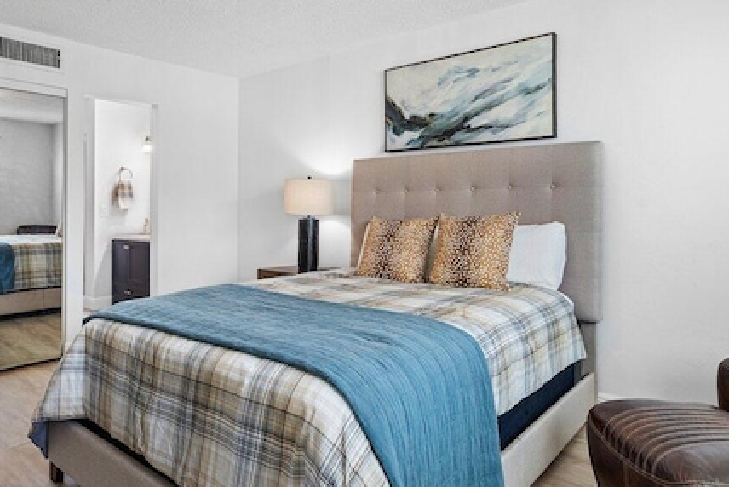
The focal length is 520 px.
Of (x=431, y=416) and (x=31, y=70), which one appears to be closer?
(x=431, y=416)

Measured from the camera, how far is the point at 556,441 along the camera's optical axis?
7.87ft

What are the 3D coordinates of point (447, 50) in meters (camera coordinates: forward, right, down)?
(3.61, 0.57, -1.36)

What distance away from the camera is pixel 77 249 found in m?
4.00

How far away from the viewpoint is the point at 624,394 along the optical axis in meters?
3.05

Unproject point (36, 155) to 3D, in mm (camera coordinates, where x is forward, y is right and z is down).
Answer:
(3699, -2433, -652)

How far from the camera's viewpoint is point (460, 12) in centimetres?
341

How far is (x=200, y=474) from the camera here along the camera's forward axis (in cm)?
157

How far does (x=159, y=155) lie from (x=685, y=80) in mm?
3881

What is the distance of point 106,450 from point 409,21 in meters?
3.08

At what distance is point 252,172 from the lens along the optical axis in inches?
196

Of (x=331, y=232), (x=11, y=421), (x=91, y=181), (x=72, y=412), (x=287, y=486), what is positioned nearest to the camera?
(x=287, y=486)

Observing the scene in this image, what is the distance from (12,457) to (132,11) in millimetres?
2649

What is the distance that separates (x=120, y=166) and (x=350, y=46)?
3.14 metres

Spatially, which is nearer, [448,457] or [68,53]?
[448,457]

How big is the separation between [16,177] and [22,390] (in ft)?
4.89

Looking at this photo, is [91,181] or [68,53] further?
[91,181]

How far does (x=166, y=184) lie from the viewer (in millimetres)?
4553

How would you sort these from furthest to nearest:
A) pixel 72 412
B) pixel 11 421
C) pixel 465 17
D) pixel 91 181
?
pixel 91 181
pixel 465 17
pixel 11 421
pixel 72 412

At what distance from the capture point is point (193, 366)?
165cm

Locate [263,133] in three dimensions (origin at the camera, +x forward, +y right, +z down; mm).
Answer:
(4867, -970, -1052)

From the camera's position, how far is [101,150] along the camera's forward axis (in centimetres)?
548

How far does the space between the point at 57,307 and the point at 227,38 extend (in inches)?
95.9
